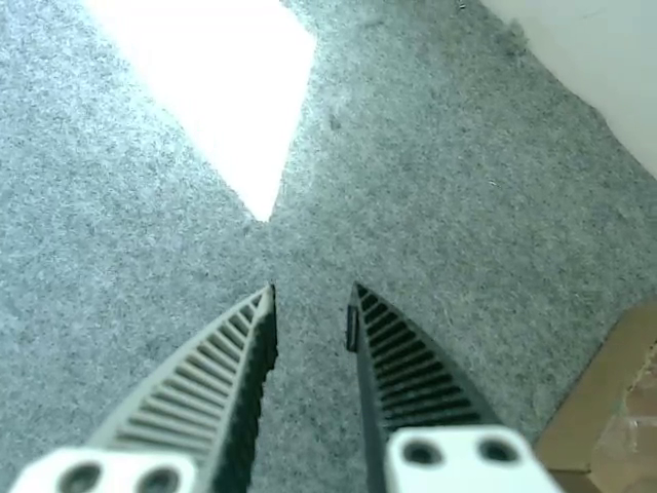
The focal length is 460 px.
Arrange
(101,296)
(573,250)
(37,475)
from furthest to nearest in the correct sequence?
(573,250)
(101,296)
(37,475)

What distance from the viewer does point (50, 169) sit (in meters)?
0.254

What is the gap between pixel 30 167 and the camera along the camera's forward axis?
25.2cm

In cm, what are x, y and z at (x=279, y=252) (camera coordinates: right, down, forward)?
(-2.7, 0.0, 26.5)

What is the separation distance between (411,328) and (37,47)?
291 mm

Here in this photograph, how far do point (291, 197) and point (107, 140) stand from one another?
10.9 cm

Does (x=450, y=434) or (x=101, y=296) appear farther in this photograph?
(x=101, y=296)

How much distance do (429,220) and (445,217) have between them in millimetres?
12

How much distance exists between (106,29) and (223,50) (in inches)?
2.86

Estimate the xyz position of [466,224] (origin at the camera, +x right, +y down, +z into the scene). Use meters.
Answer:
(0.095, -0.019, 0.316)

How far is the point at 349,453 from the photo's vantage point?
0.235 m

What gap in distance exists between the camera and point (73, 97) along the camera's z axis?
27.1 centimetres

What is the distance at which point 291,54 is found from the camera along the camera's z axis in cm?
31.9

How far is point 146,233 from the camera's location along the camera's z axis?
25.0cm

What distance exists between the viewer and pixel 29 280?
0.761 feet

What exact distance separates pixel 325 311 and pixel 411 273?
2.41 inches

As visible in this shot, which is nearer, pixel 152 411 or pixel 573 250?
pixel 152 411

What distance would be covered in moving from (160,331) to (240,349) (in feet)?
0.454

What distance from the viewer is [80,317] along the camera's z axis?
232 millimetres

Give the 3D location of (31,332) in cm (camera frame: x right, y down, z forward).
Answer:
(-14.3, 3.9, 22.4)

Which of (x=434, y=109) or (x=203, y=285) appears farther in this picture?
(x=434, y=109)

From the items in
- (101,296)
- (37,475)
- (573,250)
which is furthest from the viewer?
(573,250)

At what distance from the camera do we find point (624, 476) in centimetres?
27.6
